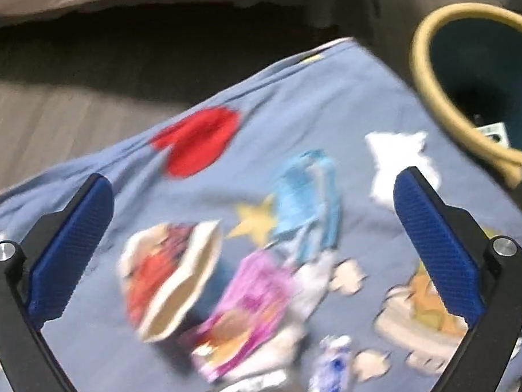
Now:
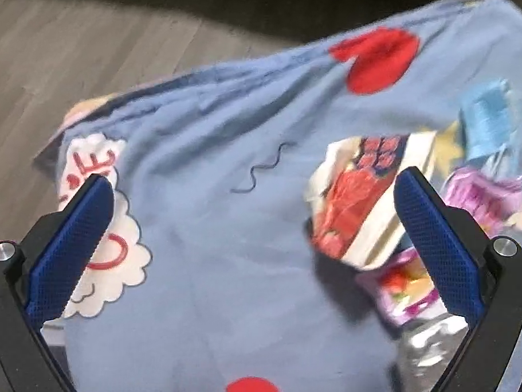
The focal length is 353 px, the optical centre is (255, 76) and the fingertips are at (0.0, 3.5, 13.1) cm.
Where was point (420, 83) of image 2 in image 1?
[240, 158]
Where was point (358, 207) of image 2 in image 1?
[152, 288]
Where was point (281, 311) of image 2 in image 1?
[128, 363]
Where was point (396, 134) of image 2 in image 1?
[198, 218]
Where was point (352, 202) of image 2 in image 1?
[150, 283]
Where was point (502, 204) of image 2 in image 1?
[283, 287]
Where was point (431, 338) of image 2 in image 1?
out of view
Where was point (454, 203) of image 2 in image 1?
[243, 283]
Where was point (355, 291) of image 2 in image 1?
[178, 350]
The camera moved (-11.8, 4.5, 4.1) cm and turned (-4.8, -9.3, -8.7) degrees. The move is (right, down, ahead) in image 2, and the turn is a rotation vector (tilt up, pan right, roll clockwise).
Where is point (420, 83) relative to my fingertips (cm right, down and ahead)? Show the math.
Same point in image 1: (240, 158)
Lens distortion: too large to triangulate
Estimated depth ≈ 29.3 cm
Right of the camera ≈ 14.8 cm
Down from the camera ≈ 0.6 cm
From the fingertips = (right, down, depth) − fingertips = (14.8, 0.6, 29.3) − (0.0, 3.5, 13.1) = (14.8, -2.9, 16.2) cm
If I closed now, would that point be between the fingertips? no
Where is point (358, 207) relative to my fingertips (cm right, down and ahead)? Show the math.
Same point in image 1: (152, 288)
Lens distortion: too large to triangulate
Estimated depth ≈ 19.1 cm
Right of the camera ≈ 6.1 cm
Down from the camera ≈ 7.7 cm
From the fingertips = (right, down, depth) − fingertips = (6.1, 7.7, 19.1) − (0.0, 3.5, 13.1) = (6.1, 4.2, 6.0) cm
If I closed now, would that point be between the fingertips? no
